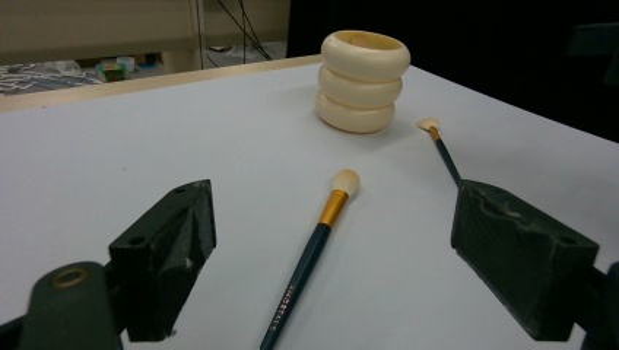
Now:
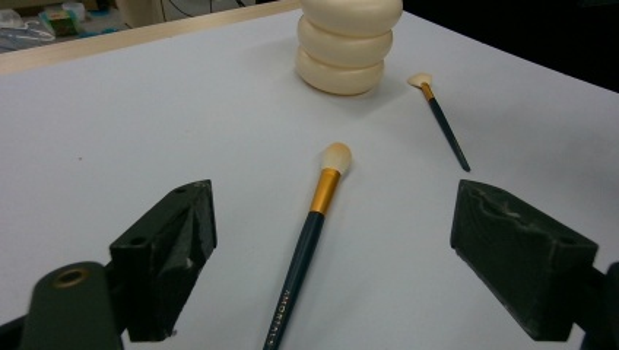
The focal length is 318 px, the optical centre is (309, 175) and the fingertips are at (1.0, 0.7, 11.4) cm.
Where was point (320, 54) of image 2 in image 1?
[337, 96]
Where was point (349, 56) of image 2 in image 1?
[363, 98]
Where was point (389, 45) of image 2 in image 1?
[398, 91]
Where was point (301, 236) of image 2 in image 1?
[308, 244]
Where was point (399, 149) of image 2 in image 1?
[405, 179]
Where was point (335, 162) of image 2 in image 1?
[344, 184]
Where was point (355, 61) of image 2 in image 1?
[368, 103]
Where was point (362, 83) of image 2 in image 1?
[374, 123]
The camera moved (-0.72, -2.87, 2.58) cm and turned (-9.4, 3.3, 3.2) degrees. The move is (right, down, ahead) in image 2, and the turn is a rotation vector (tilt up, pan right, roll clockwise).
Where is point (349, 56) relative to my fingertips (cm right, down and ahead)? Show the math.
Same point in image 1: (363, 98)
Lens distortion: small
Corrected for the turn = (363, 98) rotated by (9.4, -3.3, -3.2) degrees = (341, 38)
Disparity in y = 38 - 56 = -18 px
Pixels from centre = 38 - 175 = -137 px
Depth = (focal length * move down - pixels from centre * move ahead) / disparity = (318 * (-2.87) - (-137) * 2.58) / (-18) = (-912.66 - (-353.46)) / (-18) = -559.2 / (-18) = 31.1 cm
Right of the camera = (x - centre x) * depth / focal length = (349 - 309) * 31.1 / 318 = 3.9 cm
Down from the camera = (y - centre y) * depth / focal length = (56 - 175) * 31.1 / 318 = -11.6 cm
Offset = (right, down, depth) - fingertips = (3.9, -11.6, 31.1) - (1.0, 0.7, 11.4) = (2.9, -12.3, 19.7) cm
Between the fingers? no
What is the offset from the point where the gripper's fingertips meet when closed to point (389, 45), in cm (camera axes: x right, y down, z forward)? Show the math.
Same point in image 1: (398, 91)
Lens distortion: small
Corrected for the turn = (398, 91) rotated by (9.4, -3.3, -3.2) degrees = (377, 29)
Disparity in y = 29 - 45 = -16 px
Pixels from centre = 29 - 175 = -146 px
Depth = (focal length * move down - pixels from centre * move ahead) / disparity = (318 * (-2.87) - (-146) * 2.58) / (-16) = (-912.66 - (-376.68)) / (-16) = -535.98 / (-16) = 33.5 cm
Right of the camera = (x - centre x) * depth / focal length = (389 - 309) * 33.5 / 318 = 8.4 cm
Down from the camera = (y - centre y) * depth / focal length = (45 - 175) * 33.5 / 318 = -13.7 cm
Offset = (right, down, depth) - fingertips = (8.4, -13.7, 33.5) - (1.0, 0.7, 11.4) = (7.4, -14.4, 22.1) cm
Between the fingers? no
